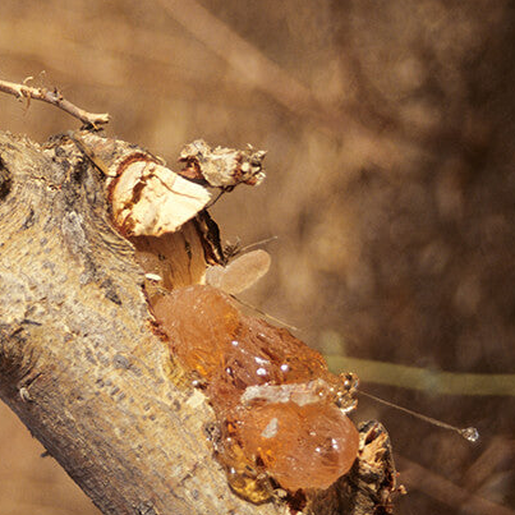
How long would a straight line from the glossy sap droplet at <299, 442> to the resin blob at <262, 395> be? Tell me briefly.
Around 0.9 cm.

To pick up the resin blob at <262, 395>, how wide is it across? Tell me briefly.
Close to 2.1 cm.

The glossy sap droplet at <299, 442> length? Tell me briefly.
Roughly 1.8 cm at its longest.

